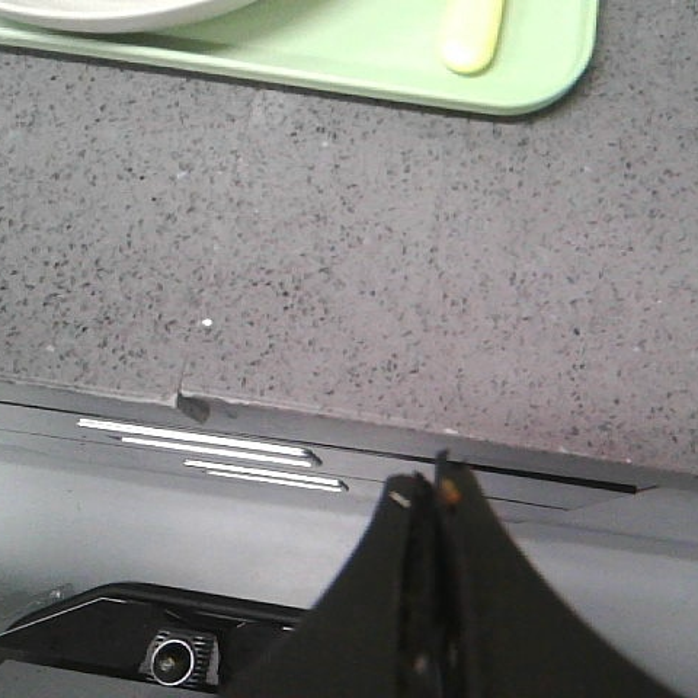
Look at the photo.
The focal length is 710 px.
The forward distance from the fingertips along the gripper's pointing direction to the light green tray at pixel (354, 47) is 216 millimeters.
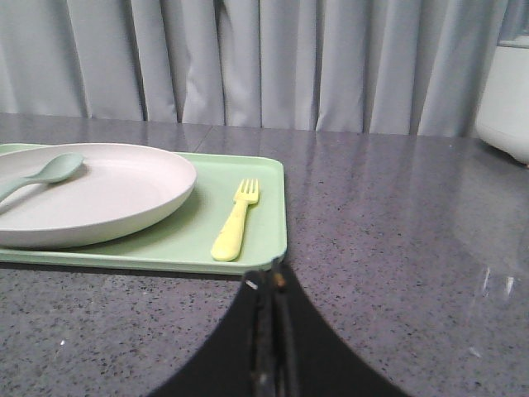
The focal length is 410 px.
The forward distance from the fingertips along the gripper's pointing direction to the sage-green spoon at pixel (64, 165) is 350 millimeters.
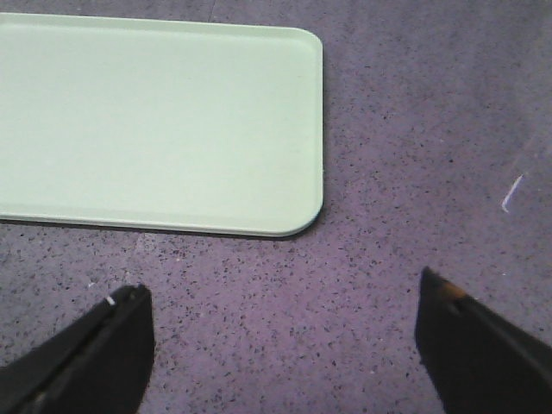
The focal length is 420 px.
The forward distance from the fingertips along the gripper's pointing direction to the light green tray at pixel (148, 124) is 273 millimeters.
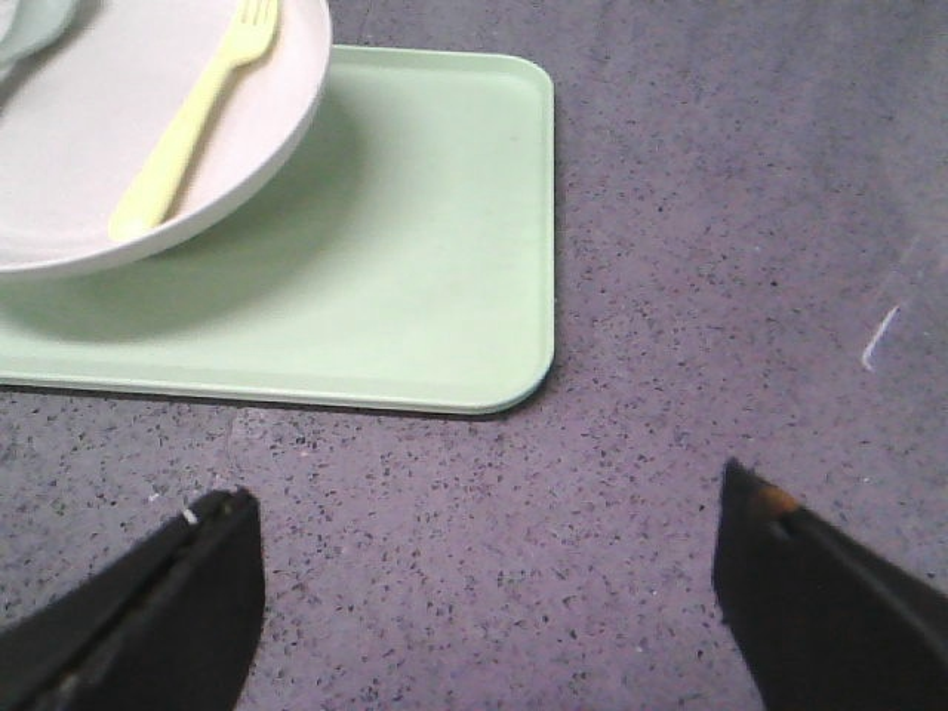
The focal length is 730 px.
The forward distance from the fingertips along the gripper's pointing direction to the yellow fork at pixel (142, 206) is 226 millimeters.
